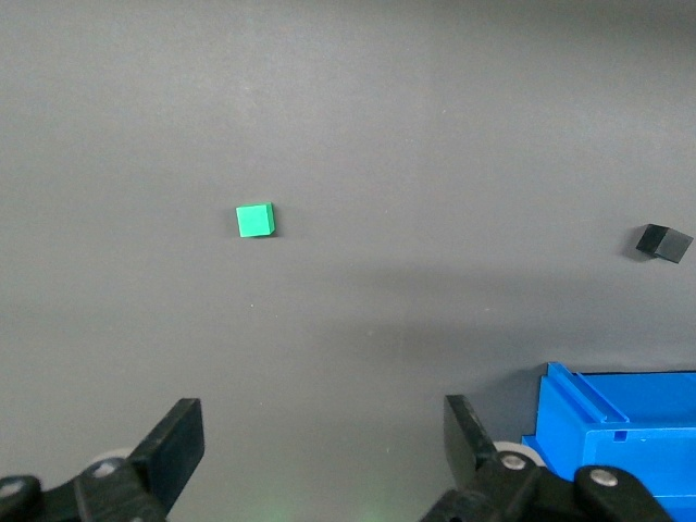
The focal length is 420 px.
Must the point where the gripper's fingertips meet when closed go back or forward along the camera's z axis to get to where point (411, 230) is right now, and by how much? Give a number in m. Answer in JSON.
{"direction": "forward", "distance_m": 0.366}

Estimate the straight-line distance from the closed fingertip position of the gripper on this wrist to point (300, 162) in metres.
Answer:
0.40

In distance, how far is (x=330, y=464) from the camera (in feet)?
2.01

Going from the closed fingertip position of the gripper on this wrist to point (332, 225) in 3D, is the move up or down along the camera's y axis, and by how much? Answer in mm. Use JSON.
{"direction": "up", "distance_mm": 112}

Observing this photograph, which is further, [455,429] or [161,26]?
[161,26]

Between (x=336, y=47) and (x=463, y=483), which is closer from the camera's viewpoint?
(x=463, y=483)

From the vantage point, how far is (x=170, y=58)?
1.578 ft

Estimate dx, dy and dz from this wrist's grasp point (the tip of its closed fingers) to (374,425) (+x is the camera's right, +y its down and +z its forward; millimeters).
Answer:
(43, 165, 432)

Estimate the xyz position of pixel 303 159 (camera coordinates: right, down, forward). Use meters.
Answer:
(-0.057, -0.128, 0.509)

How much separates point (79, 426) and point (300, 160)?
1.612 ft

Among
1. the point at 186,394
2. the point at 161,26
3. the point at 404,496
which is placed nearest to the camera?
the point at 161,26

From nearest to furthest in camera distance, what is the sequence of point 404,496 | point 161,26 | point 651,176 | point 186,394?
point 161,26
point 651,176
point 186,394
point 404,496

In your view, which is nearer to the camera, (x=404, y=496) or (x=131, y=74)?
(x=131, y=74)

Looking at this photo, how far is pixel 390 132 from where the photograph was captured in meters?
0.50

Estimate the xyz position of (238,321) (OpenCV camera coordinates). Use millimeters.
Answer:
(-149, 74, 559)

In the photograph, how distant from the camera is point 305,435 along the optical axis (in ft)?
1.97

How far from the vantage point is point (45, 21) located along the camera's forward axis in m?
0.47

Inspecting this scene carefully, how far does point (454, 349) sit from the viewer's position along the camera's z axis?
0.57 metres

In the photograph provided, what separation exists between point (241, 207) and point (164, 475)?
43.0cm

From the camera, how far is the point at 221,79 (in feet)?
1.60

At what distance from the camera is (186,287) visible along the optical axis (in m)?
0.55

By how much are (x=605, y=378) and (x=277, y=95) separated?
0.56 meters

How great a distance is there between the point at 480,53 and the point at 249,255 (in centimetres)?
36.5

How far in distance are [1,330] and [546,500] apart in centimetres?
69.3

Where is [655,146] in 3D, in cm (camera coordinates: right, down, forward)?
(36.8, -14.5, 50.6)

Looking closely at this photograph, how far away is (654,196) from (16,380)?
87.7cm

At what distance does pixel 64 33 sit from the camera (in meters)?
0.47
